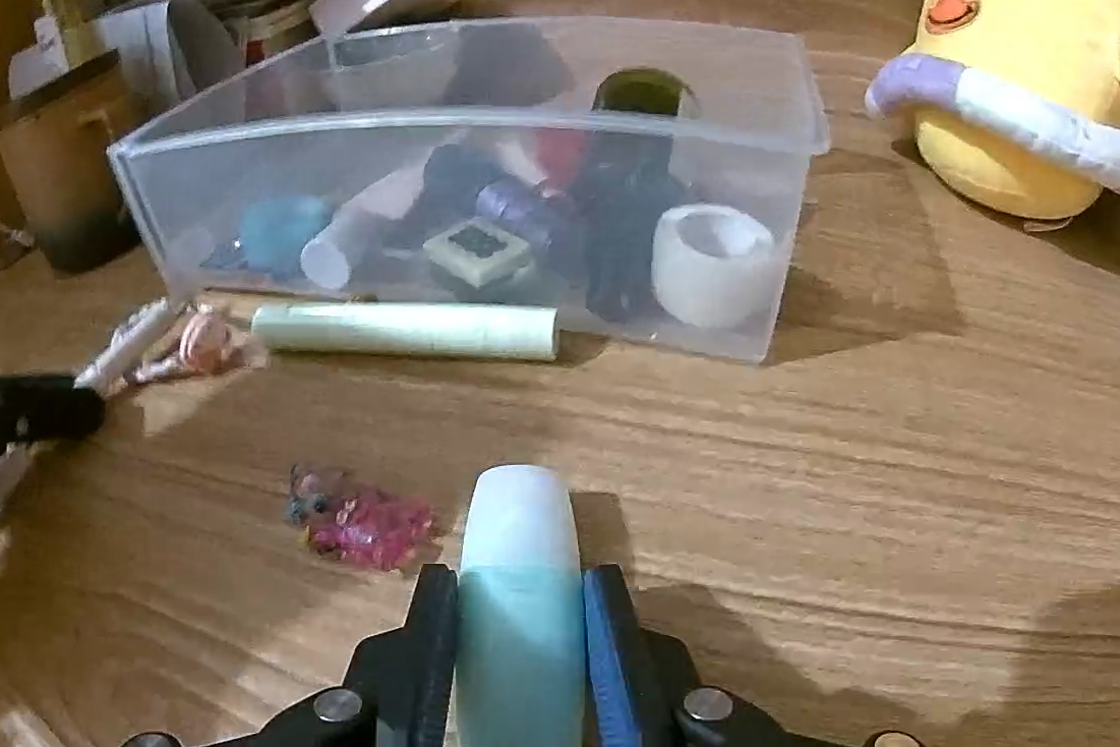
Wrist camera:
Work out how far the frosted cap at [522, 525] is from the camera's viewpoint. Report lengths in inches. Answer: Estimated at 5.0 inches.
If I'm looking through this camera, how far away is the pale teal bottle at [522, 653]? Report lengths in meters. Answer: About 0.108 meters from the camera.
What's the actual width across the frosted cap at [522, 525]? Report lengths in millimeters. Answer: Close to 22 millimeters.
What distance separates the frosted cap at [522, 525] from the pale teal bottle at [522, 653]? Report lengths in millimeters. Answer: Roughly 28 millimeters.
